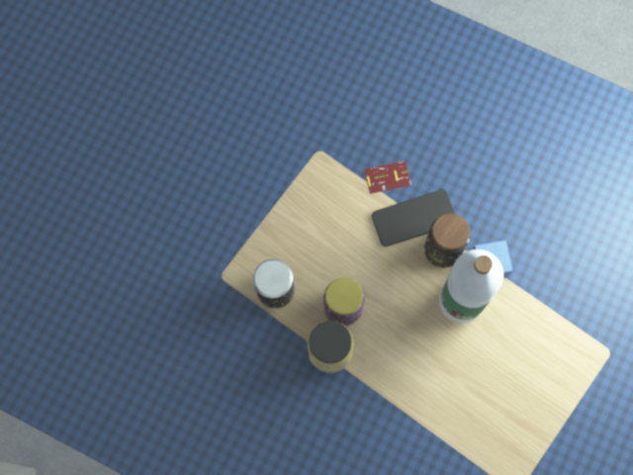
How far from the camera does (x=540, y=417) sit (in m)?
2.011

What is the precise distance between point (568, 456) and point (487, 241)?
43.7 cm

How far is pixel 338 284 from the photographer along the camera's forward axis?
197.0cm

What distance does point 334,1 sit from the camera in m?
2.241

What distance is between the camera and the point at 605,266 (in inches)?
82.10

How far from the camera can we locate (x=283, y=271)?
197.7 centimetres

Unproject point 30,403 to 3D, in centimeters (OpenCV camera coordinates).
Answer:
(-54.7, 31.6, 203.0)

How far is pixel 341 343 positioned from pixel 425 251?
0.271 meters

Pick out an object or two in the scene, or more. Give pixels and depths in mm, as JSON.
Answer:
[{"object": "card", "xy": [387, 177], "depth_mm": 2137}]

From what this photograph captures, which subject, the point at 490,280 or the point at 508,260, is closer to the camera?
the point at 490,280

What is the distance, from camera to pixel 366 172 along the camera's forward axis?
7.021ft

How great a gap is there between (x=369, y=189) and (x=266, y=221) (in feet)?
0.707

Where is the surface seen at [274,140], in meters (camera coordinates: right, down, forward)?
(-0.085, -0.198, 2.162)

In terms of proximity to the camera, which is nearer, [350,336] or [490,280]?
[490,280]

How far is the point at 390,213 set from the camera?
211.0cm

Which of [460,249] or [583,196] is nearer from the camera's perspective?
[460,249]

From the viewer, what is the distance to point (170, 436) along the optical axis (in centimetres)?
201.0

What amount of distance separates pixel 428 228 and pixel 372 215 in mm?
114
